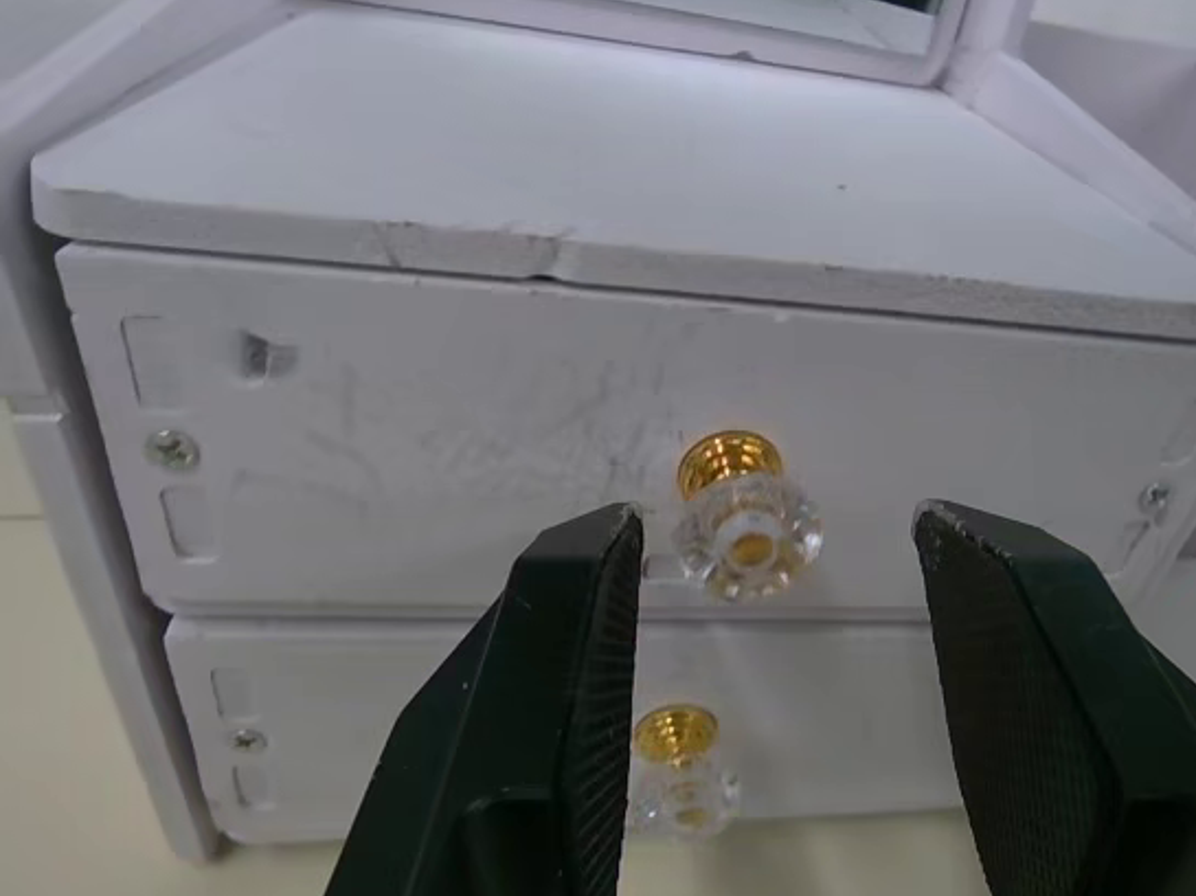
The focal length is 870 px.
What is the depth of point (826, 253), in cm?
10.8
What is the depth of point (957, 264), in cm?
11.3
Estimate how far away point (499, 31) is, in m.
0.196
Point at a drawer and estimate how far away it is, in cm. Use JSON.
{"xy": [391, 427], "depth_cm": 10.6}
